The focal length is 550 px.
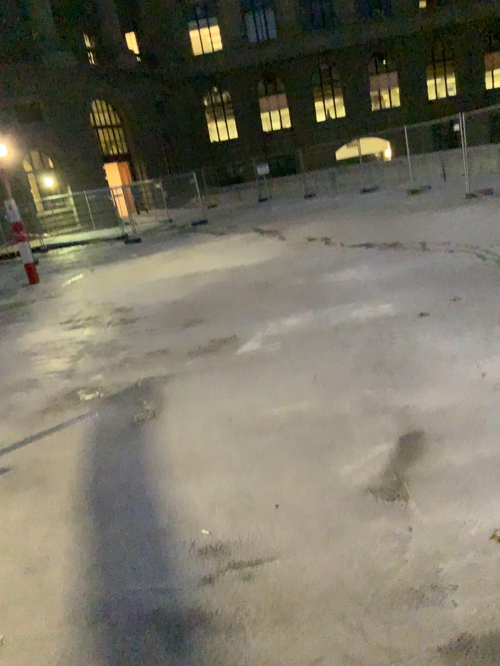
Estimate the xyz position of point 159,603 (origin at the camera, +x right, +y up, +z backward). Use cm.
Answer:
(-38, -118, -235)

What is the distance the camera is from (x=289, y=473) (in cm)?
310

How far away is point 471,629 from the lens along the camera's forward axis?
6.47 ft

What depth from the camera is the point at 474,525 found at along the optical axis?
2.42 metres

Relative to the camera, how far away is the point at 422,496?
8.77ft

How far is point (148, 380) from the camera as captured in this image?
4973 millimetres

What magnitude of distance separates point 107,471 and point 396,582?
1.92 metres

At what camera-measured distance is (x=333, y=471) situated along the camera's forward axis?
120 inches

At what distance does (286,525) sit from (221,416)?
55.2 inches

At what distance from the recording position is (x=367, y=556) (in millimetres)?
2377

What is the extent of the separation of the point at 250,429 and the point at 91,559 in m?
1.36

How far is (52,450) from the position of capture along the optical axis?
153 inches

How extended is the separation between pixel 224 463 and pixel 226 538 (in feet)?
2.30

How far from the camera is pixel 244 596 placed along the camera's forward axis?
2303 mm

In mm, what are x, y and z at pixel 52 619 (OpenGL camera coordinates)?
(-841, -1256, -2373)

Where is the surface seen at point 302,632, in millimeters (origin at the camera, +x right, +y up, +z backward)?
(202, -1162, -2102)
